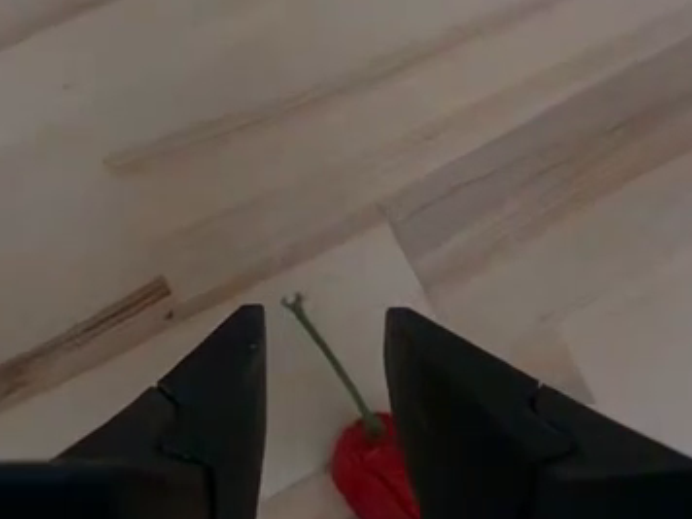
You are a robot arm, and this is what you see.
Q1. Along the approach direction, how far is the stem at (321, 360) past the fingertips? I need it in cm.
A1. Still 2.7 centimeters.

